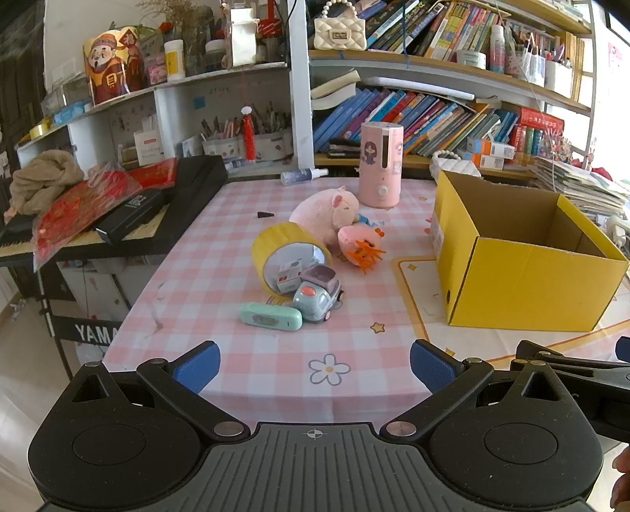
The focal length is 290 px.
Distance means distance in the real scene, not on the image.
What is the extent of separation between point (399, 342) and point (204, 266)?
29.6 cm

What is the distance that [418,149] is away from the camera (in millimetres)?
753

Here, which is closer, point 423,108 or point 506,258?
point 506,258

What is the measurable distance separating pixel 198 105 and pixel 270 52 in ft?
1.239

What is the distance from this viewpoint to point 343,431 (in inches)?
2.36

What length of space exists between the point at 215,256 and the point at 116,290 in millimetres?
907

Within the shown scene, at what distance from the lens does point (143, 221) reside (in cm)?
52.7

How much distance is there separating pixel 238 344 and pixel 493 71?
2.941 ft

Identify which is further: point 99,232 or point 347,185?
point 347,185

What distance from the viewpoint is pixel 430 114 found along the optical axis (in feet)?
2.251

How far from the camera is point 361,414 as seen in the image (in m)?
0.253

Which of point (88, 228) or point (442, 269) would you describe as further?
point (88, 228)

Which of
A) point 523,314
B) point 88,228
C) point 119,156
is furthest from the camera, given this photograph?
point 119,156

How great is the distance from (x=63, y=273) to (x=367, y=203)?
4.440 ft

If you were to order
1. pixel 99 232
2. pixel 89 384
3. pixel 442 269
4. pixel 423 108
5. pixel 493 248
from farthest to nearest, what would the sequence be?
pixel 423 108
pixel 99 232
pixel 442 269
pixel 493 248
pixel 89 384

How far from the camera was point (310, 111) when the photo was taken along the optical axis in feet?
2.052

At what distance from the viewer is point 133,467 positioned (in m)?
0.041

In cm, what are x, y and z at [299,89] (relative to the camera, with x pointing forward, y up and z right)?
(59.2, 42.6, -4.0)

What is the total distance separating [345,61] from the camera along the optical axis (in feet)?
2.100

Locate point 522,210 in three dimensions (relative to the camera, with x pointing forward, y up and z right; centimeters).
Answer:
(40.0, 10.4, 34.6)

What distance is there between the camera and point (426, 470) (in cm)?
4.6

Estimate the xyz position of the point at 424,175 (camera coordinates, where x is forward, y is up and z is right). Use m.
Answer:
(0.734, 0.263, 0.292)

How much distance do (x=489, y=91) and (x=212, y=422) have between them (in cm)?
107.7
